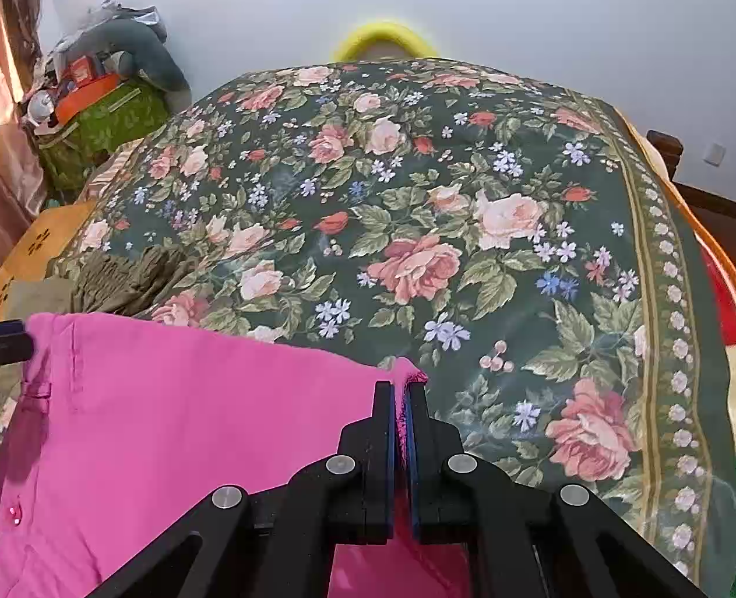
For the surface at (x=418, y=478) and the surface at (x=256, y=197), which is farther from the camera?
The surface at (x=256, y=197).
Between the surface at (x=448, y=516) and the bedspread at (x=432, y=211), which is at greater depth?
The bedspread at (x=432, y=211).
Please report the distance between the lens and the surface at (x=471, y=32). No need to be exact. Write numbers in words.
Thirty-four inches.
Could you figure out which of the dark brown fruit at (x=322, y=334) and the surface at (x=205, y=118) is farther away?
Dark brown fruit not visible.
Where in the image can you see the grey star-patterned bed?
Not in view.
